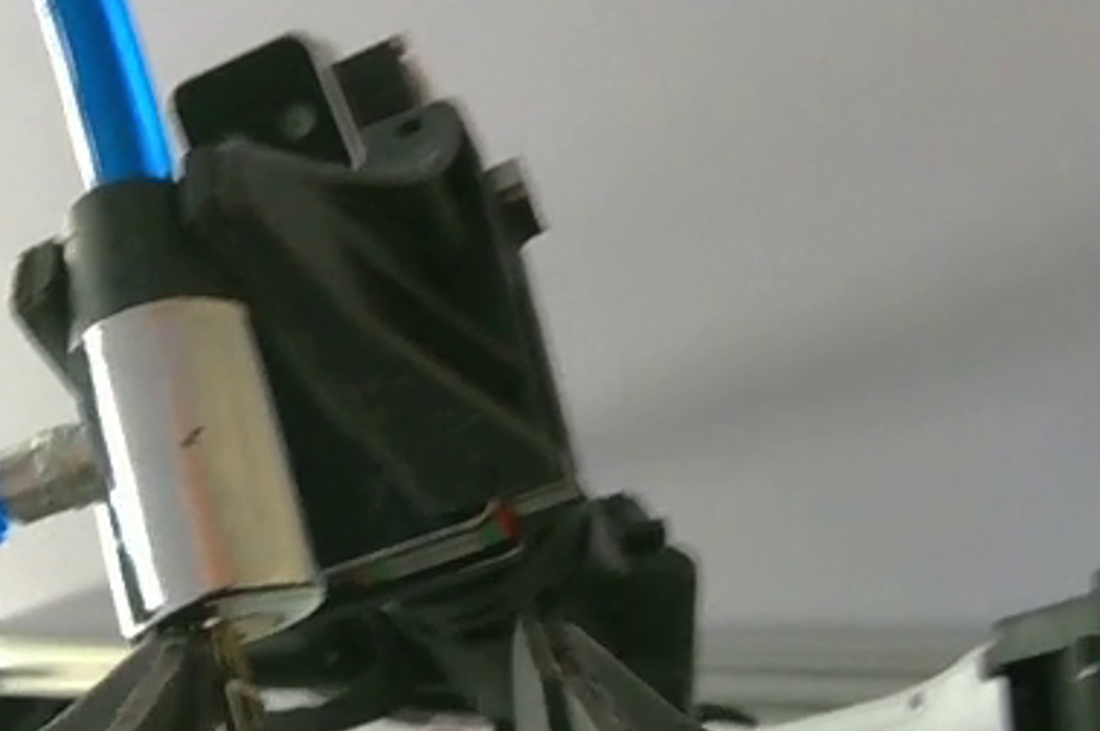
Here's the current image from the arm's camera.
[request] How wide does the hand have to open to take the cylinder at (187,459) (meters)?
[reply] I'd put it at 0.022m.
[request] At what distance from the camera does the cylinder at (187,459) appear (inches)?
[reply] Its depth is about 6.1in.
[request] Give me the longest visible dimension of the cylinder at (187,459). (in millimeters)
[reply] It measures roughly 36mm.
